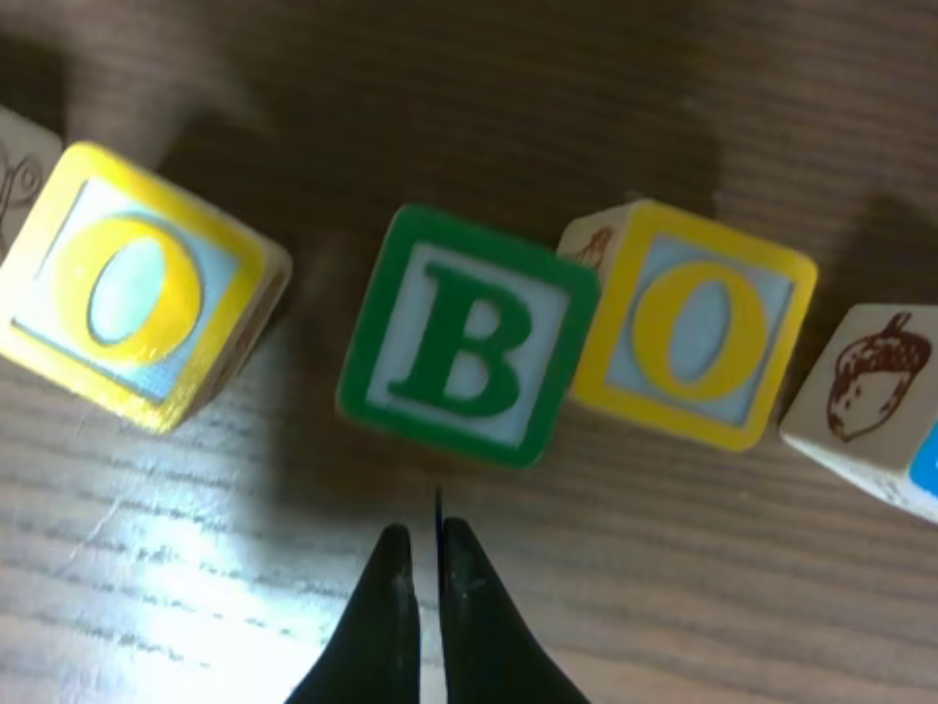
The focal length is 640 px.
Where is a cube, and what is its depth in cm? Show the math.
Pixel: (706, 296)
Edges: (633, 419), (703, 220)
Size in the image = √((703 - 633)² + (419 - 220)²) = 211 px
Actual size ≈ 3.0 cm
Depth = focal length · actual size / size in the image = 640 · 3.0 / 211 = 9.1 cm
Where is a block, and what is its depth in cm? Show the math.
Pixel: (137, 286)
Edges: (81, 394), (186, 193)
Size in the image = √((186 - 81)² + (394 - 193)²) = 227 px
Actual size ≈ 3.0 cm
Depth = focal length · actual size / size in the image = 640 · 3.0 / 227 = 8.5 cm
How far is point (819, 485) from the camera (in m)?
0.12
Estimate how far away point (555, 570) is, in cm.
12.3
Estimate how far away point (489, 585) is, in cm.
7.3
